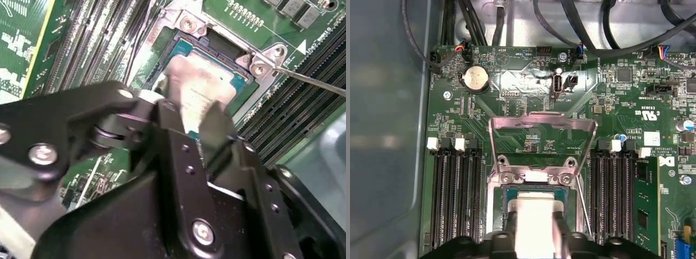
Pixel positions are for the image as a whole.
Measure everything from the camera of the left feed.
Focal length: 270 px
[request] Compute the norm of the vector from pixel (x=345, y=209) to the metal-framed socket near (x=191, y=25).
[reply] 12.8 centimetres.
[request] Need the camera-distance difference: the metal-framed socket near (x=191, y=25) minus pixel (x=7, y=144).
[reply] 7.2 centimetres.
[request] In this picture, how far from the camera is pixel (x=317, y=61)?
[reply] 14.4 centimetres.
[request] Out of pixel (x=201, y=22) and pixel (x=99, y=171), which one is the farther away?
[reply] Pixel (x=99, y=171).
